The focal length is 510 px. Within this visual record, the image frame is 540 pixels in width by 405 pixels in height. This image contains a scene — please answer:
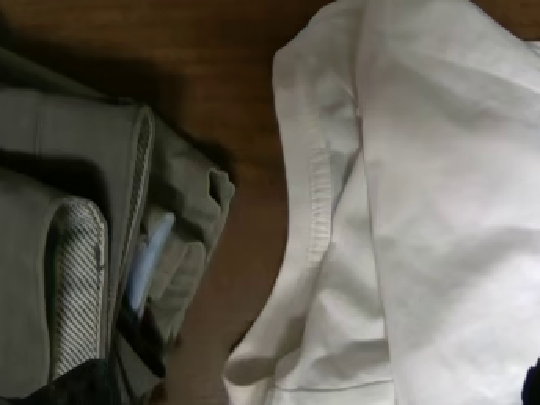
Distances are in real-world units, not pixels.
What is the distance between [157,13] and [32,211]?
0.138m

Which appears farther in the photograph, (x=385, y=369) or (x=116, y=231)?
(x=385, y=369)

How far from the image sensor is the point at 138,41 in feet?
0.913

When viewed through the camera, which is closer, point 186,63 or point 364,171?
point 364,171

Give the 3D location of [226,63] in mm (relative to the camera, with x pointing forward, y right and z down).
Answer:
(272, -22, -73)

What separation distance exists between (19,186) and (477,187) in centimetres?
19.5

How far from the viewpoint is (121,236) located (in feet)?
0.725

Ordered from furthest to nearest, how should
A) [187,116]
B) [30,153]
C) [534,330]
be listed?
[187,116]
[534,330]
[30,153]

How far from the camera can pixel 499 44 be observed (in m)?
0.238

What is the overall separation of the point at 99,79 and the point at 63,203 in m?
0.109

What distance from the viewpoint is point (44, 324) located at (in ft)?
0.666

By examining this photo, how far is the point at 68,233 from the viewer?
212 millimetres

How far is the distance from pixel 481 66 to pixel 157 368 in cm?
21.3

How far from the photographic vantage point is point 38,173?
216mm

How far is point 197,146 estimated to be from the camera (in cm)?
27.0

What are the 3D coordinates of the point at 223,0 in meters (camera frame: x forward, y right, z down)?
(0.274, -0.024, -0.107)

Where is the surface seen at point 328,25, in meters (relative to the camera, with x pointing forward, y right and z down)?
(0.264, 0.031, -0.092)

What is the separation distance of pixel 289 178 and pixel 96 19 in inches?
5.30

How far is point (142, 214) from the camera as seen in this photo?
0.244 metres

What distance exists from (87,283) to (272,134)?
0.114 meters

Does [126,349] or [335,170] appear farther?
[335,170]

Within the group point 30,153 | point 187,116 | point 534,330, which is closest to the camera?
point 30,153

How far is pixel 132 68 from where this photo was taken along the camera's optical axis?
0.278 meters
